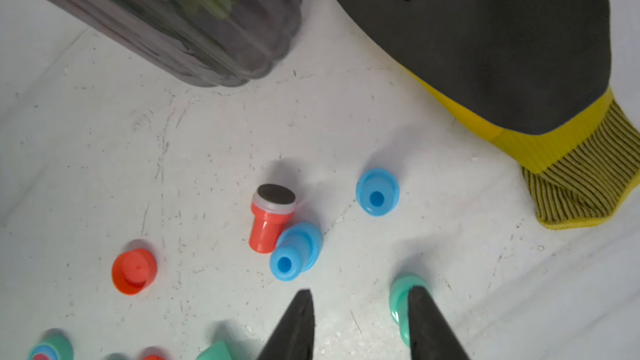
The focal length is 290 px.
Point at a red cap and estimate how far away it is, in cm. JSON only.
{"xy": [135, 264], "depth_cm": 19.7}
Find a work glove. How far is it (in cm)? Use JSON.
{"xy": [494, 23], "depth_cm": 16.7}
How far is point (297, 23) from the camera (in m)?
0.175
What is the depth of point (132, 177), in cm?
20.1
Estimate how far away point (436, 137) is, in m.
0.185
